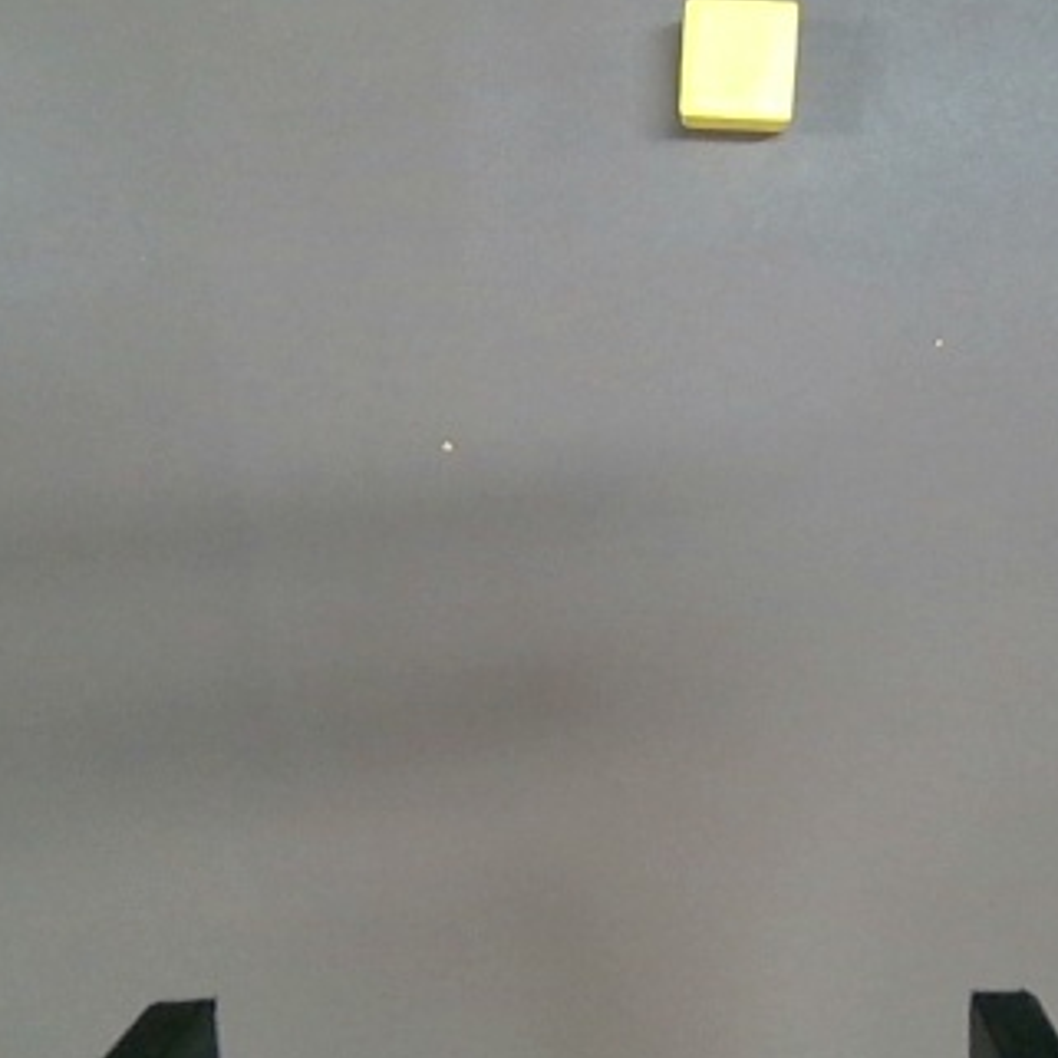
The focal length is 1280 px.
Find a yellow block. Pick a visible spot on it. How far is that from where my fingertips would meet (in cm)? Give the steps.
Where the fingertips would meet: pixel (596, 1020), depth ≈ 16.4 cm
Yellow block: pixel (743, 64), depth ≈ 55.4 cm
Forward = object depth - fingertip depth = 55.4 - 16.4 = 39.0 cm
Right of the fingertips ≈ 3.8 cm
Down from the fingertips ≈ -27.4 cm
Distance = sqrt(forward^2 + right^2 + down^2) = sqrt(39.0^2 + 3.8^2 + (-27.4)^2) = 47.8 cm
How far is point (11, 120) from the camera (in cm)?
60.6
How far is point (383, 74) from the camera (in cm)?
59.6
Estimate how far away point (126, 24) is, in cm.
59.5
